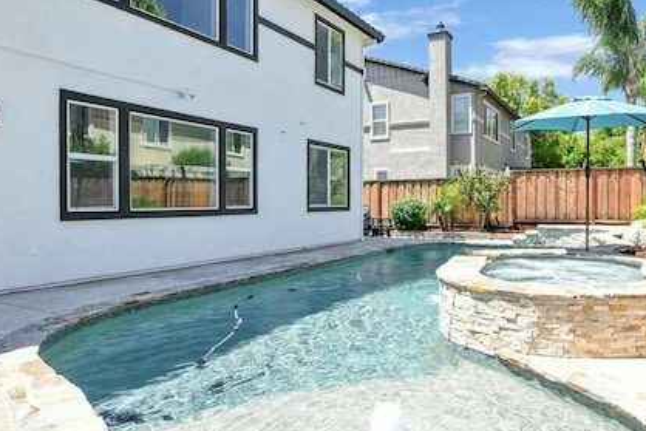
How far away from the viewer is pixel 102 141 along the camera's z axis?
791 cm

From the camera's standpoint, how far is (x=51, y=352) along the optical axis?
15.6 feet

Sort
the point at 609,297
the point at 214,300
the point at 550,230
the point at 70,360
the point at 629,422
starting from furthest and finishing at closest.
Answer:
the point at 550,230, the point at 214,300, the point at 70,360, the point at 609,297, the point at 629,422

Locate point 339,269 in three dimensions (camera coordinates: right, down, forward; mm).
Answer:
(357, 1067, 9912)

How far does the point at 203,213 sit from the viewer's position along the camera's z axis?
374 inches

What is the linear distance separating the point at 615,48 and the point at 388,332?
22240mm

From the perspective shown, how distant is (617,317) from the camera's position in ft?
13.0

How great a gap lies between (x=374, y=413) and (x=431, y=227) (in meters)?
13.9

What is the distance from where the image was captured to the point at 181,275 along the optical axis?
8130mm

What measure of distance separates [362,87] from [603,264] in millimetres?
9428

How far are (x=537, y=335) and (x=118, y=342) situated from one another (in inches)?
158

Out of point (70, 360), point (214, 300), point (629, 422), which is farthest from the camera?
point (214, 300)

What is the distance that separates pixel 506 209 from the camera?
16.4 m

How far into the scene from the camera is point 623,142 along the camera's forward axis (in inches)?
1416

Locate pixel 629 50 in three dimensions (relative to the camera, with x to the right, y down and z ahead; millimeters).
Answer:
(14031, -7576, 20965)

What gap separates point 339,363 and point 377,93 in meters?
18.2

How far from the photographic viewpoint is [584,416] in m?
3.14

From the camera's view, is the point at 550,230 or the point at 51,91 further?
the point at 550,230

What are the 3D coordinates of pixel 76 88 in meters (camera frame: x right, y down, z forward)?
(-3.40, -1.78, 7.41)

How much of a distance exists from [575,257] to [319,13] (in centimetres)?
877

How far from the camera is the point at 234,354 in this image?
16.0ft

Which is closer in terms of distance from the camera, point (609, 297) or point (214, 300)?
point (609, 297)

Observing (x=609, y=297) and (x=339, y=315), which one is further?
(x=339, y=315)
